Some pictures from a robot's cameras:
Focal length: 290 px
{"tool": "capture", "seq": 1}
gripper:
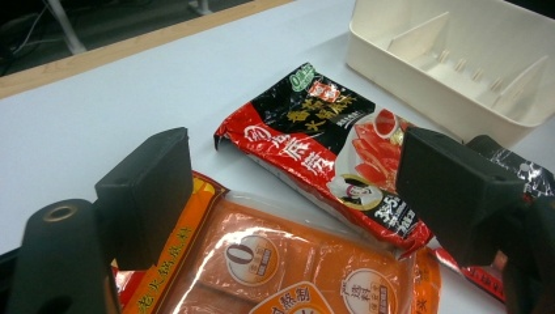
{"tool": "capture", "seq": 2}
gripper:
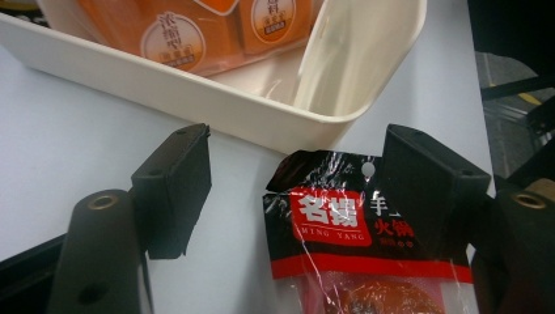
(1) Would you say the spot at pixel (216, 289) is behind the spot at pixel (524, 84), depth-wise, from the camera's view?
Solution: No
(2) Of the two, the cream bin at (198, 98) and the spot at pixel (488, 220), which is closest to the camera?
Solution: spot at pixel (488, 220)
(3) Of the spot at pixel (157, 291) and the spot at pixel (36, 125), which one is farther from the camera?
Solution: spot at pixel (36, 125)
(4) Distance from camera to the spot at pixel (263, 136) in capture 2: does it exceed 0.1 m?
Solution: Yes
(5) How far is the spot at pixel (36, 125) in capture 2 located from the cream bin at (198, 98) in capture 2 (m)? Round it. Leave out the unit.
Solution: 0.10
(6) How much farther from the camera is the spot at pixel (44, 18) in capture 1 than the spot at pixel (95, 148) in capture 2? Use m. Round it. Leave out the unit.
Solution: 1.43
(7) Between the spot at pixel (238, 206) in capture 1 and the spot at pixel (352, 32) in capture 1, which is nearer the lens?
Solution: spot at pixel (238, 206) in capture 1
